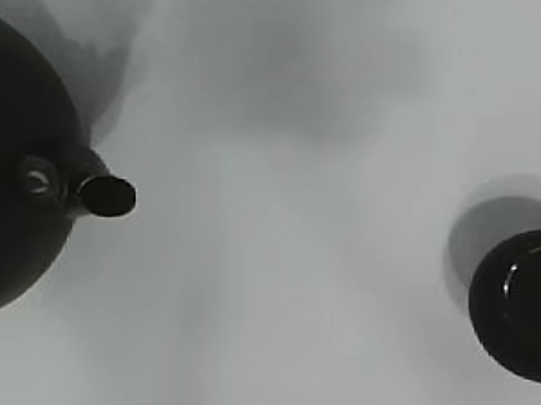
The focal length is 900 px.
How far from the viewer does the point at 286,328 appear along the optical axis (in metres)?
0.359

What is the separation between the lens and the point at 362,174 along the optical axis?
344 mm

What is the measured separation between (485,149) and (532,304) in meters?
0.060

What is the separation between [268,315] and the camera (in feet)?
1.185

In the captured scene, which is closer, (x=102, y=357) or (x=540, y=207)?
(x=540, y=207)

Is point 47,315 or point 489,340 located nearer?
point 489,340

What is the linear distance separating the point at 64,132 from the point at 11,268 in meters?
0.052

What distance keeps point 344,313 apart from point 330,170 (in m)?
0.056

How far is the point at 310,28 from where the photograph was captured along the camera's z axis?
346mm

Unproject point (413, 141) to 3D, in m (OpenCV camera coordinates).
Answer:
(0.053, -0.023, 0.338)

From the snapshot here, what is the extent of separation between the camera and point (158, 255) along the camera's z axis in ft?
1.226

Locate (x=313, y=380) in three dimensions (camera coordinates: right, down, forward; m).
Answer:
(0.017, 0.071, 0.358)

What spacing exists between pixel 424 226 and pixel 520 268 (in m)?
0.046

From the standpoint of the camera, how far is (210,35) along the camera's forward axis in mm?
358

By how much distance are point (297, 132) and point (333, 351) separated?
0.087m

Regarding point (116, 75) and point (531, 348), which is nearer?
point (531, 348)

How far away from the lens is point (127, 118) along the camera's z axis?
0.372 m

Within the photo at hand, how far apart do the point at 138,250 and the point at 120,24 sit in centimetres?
9.3

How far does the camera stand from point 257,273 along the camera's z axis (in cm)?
36.1

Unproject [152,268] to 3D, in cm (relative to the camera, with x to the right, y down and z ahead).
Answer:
(-4.9, 2.8, 37.5)

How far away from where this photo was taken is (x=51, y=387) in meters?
0.395
